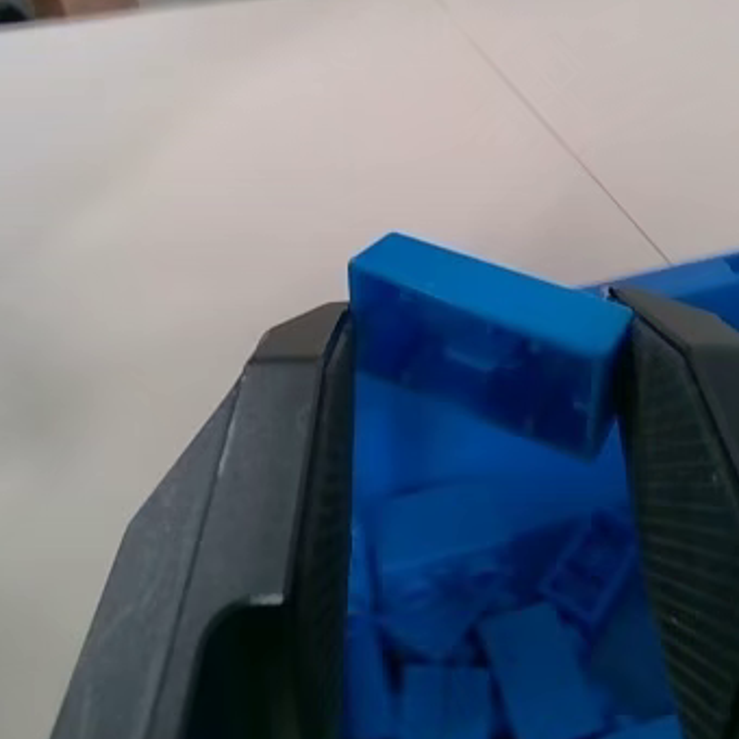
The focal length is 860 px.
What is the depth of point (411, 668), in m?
0.185
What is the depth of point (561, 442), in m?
0.095
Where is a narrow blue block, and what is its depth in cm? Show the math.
Position in the image: (550, 707)
Opposite edges: (501, 696), (580, 669)
Span in the image = √((580 − 501)² + (696 − 669)²) = 83 px
Actual span ≈ 1.8 cm
Distance from the camera = focal length × actual span ÷ span in the image = 860 × 1.8 ÷ 83 = 18.7 cm
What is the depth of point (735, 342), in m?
0.078
